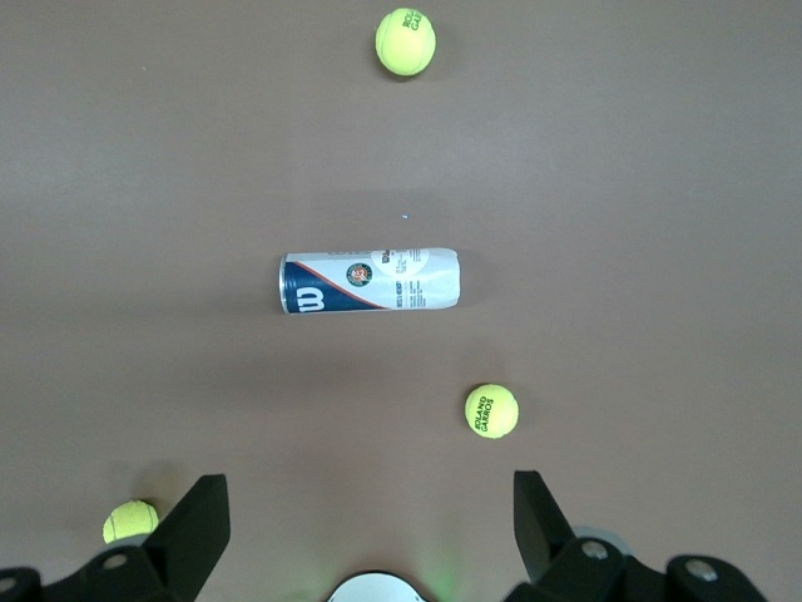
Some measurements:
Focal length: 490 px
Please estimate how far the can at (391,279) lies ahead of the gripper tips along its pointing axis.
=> Close to 40.8 centimetres.
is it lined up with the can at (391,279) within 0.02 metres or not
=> no
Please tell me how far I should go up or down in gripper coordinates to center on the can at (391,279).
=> It's 4.1 centimetres up.
